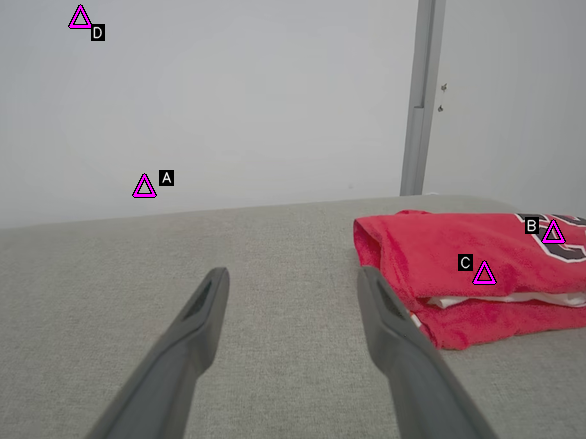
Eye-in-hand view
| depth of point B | 28.2 centimeters. |
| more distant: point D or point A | Point A. |
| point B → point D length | 69.8 centimeters. |
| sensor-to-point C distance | 24.4 centimeters. |
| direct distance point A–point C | 61.0 centimeters. |
